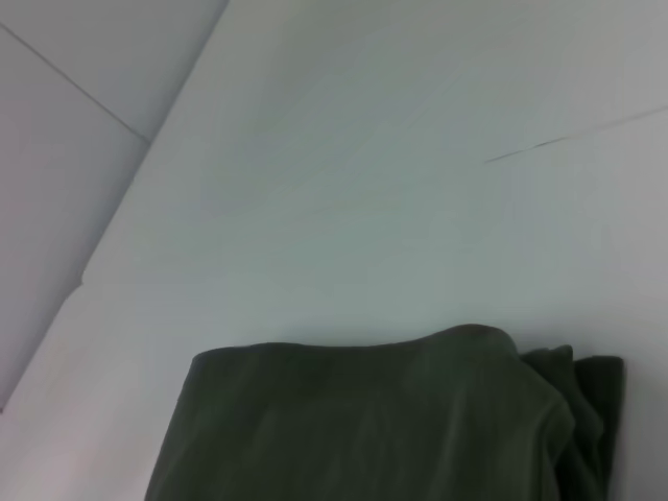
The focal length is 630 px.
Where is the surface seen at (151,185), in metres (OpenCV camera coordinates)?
(-0.229, -0.082, 0.772)

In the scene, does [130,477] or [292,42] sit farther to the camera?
[292,42]

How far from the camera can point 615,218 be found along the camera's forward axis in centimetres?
28.7

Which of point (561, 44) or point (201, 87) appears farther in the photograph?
point (201, 87)

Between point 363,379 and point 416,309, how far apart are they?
0.154 feet

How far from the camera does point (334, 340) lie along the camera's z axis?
36.9cm

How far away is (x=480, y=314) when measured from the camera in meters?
0.307

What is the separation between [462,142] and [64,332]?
0.504m

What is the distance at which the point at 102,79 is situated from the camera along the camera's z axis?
0.837 meters

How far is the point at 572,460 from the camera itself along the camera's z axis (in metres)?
0.220

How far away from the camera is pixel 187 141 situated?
77.5 centimetres

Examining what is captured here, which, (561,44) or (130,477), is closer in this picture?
(561,44)

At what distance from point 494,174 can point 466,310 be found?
0.089m

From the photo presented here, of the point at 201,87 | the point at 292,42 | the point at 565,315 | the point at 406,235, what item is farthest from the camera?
the point at 201,87

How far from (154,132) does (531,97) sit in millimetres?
636

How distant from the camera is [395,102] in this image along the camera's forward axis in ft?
1.581

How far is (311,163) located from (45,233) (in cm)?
41.3

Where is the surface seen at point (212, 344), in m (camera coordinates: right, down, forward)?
(-0.093, 0.067, 0.461)

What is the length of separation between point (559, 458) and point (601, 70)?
0.222m

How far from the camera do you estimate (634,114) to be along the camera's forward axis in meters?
0.315

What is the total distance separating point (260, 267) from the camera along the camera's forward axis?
1.570 feet

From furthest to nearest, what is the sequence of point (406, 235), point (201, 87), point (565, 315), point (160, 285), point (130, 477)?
point (201, 87) > point (160, 285) > point (130, 477) > point (406, 235) > point (565, 315)

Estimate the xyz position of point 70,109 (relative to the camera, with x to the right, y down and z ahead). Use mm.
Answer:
(-338, -180, 800)
